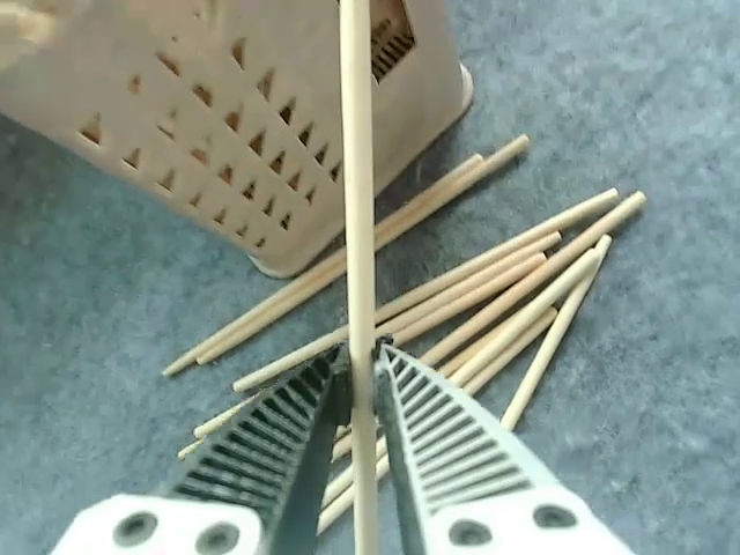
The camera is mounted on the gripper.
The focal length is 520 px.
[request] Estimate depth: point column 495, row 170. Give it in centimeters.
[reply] 24.6 cm
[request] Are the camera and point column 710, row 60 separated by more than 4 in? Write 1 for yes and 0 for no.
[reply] 1
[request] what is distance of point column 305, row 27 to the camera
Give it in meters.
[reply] 0.168 m
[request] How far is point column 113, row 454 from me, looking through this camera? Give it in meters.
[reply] 0.268 m
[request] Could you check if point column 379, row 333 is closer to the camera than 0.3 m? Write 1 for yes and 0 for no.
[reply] 1
